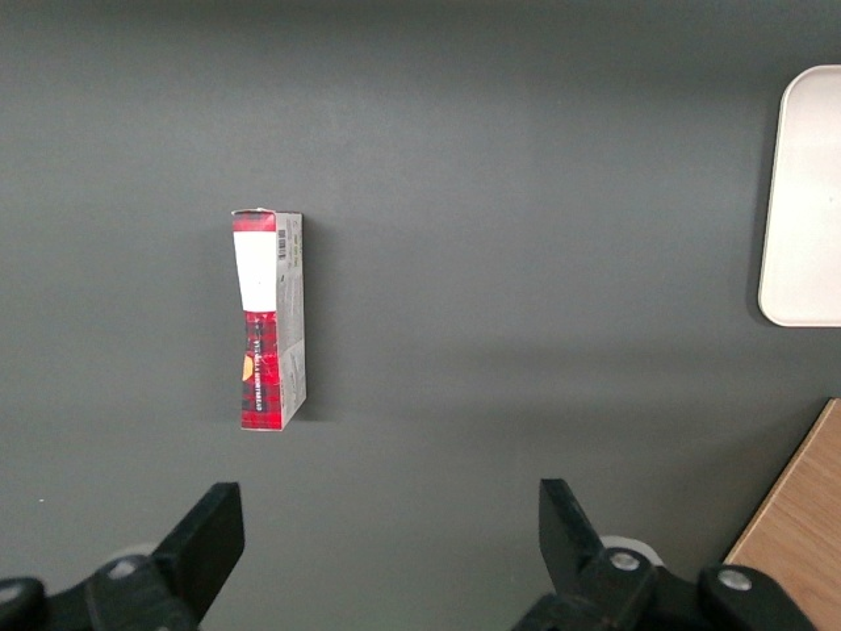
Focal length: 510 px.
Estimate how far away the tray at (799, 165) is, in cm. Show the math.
Actual span ~ 25.4 cm
Endpoints: (799, 75), (799, 326)
Span in pixels = 326 - 75 = 251 px
Depth = focal length * actual span / span in pixels = 510 * 25.4 / 251 = 51.6 cm
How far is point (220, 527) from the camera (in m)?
0.126
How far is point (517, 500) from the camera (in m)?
0.590
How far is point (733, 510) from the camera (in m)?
0.591
